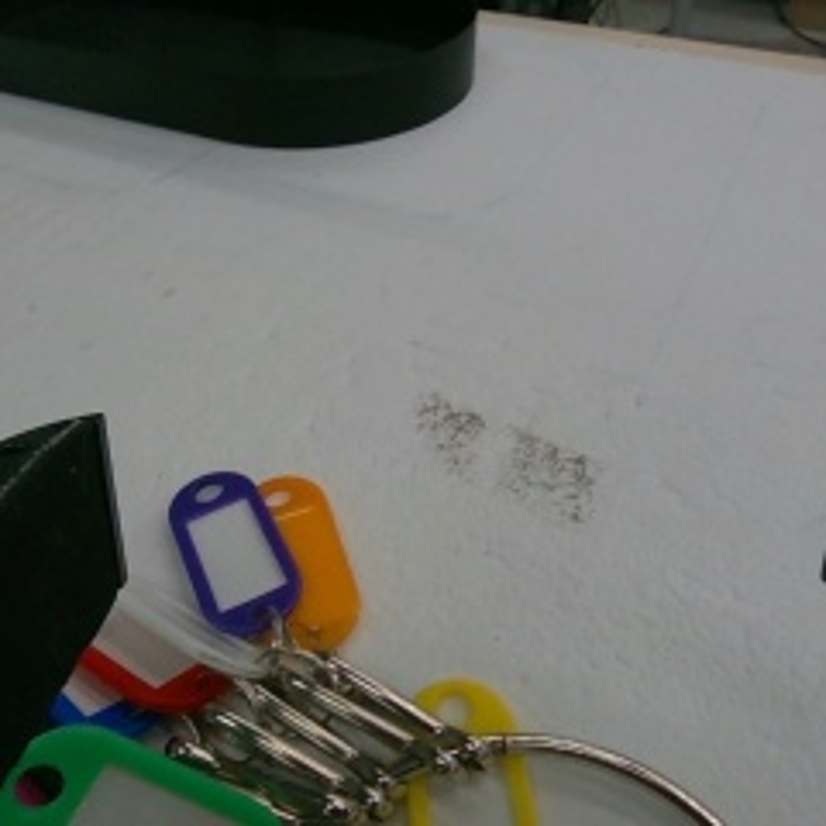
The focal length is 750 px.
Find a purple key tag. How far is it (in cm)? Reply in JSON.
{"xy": [228, 538], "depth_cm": 16.9}
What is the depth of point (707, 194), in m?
0.273
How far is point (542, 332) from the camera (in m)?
0.221
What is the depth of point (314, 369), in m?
0.214
